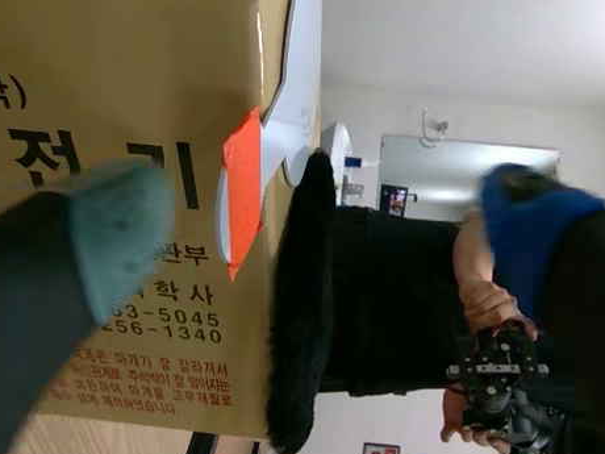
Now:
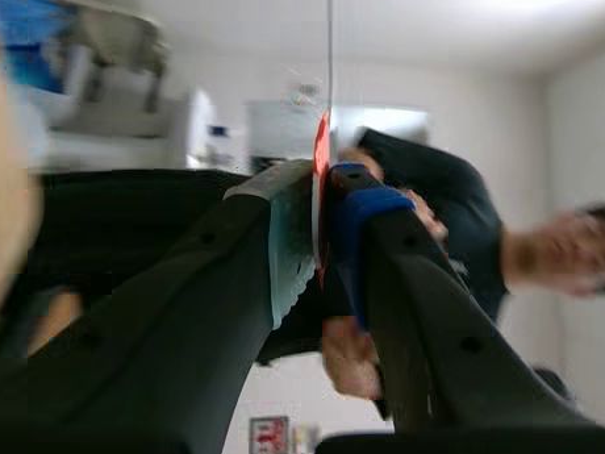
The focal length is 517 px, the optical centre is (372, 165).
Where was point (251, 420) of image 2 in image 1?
[365, 444]
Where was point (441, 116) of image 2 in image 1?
[574, 157]
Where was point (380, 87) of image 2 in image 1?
[511, 126]
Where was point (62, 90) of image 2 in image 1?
hidden
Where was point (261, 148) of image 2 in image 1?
[388, 176]
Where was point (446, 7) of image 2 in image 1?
[587, 51]
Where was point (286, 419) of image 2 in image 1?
[398, 448]
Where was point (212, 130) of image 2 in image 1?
[347, 161]
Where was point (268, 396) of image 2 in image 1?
[383, 422]
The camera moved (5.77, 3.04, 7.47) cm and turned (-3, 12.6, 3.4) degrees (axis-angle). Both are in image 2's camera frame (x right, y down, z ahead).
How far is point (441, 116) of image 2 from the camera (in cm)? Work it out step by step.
Same point in image 1: (574, 157)
Lens distortion: small
Without the rotation = (574, 157) rotated by (3, -12.6, -3.4) degrees = (450, 123)
Disparity in x = 450 - 441 = 9 px, too small to triangulate
Depth by eye ≈ 252.1 cm
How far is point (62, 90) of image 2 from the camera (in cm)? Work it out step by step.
Same point in image 1: hidden, so can't triangulate
Depth by eye ≈ 184.0 cm
